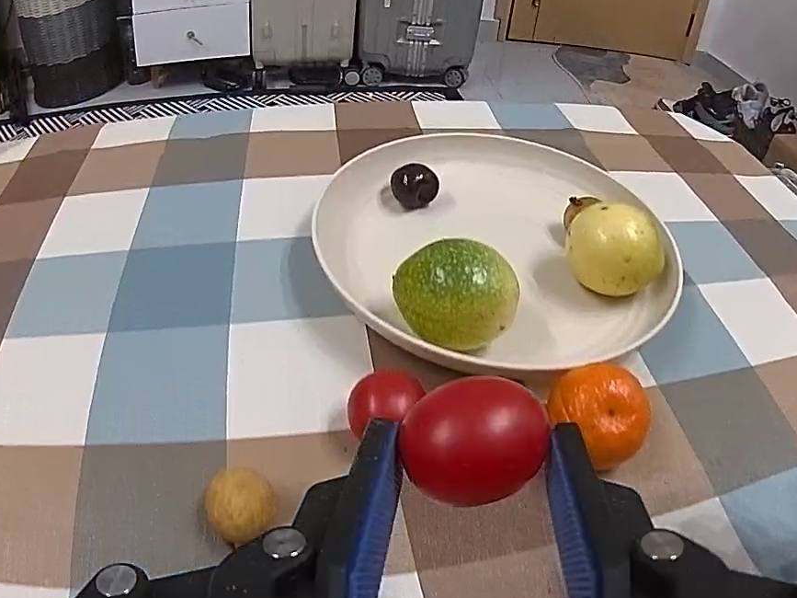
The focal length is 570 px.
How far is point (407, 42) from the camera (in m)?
1.470
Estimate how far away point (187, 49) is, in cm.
133.8
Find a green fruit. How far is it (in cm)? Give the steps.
Location: (454, 292)
Edge pixels: (410, 327), (505, 259)
Apparent size = √((505 − 410)² + (327 − 259)²) = 117 px
True size ≈ 4.8 cm
Distance = focal length × true size ÷ apparent size = 570 × 4.8 ÷ 117 = 23.4 cm
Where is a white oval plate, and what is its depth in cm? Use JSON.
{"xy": [506, 192], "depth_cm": 35.7}
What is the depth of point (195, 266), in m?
0.276
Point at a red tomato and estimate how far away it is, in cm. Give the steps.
Location: (475, 442)
Edge pixels: (405, 468), (545, 412)
Apparent size = √((545 − 405)² + (468 − 412)²) = 151 px
True size ≈ 3.1 cm
Distance = focal length × true size ÷ apparent size = 570 × 3.1 ÷ 151 = 11.7 cm
